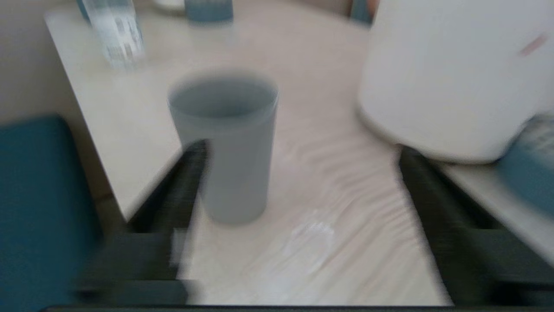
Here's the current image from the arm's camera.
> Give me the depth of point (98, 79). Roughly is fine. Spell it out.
Forty-five centimetres
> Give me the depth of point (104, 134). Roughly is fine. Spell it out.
Thirty-four centimetres
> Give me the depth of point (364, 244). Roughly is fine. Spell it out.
Twenty-four centimetres
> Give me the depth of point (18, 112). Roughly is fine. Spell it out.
Eighty-five centimetres
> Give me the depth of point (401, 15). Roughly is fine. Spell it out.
Twenty-seven centimetres
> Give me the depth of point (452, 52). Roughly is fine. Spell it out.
Twenty-four centimetres
